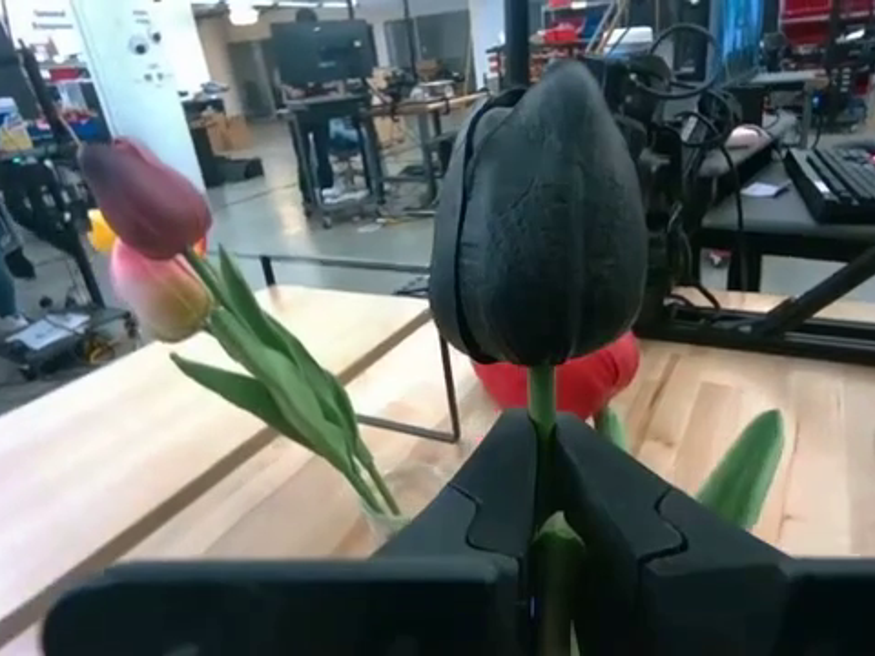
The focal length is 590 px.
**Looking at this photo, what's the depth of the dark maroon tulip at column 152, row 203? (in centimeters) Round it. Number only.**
21

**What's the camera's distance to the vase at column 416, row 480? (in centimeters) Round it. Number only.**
55

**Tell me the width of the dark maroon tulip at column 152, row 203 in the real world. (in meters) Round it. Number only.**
0.03

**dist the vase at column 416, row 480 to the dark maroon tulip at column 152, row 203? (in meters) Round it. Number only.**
0.39

